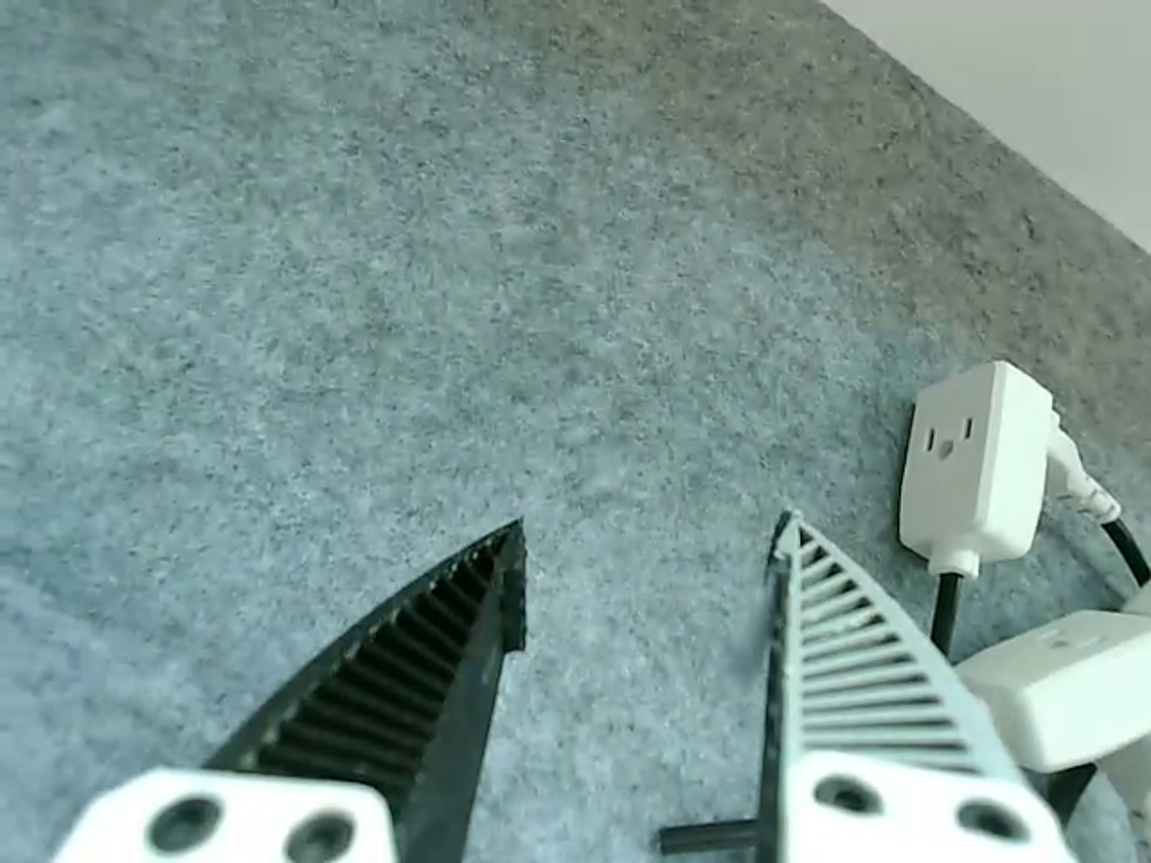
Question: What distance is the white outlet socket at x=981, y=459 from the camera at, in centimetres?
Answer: 20.8 centimetres.

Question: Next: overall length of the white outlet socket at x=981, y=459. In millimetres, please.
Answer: 58 millimetres.

